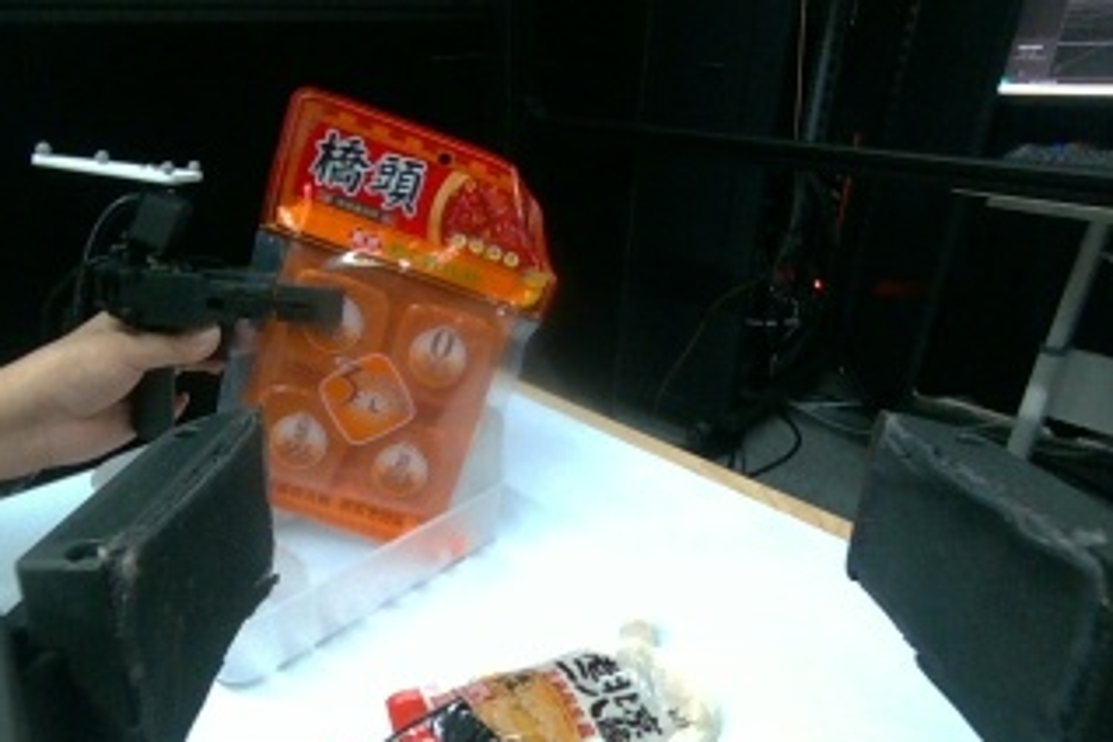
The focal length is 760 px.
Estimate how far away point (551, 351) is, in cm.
185.9
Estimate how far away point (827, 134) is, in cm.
182.6
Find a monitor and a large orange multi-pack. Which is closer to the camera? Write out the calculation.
Monitor: pixel (1097, 47), depth ≈ 126.0 cm
Large orange multi-pack: pixel (400, 211), depth ≈ 46.6 cm
Comparison: 46.6 < 126.0
Closer to the camera: large orange multi-pack
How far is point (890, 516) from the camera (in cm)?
9.1
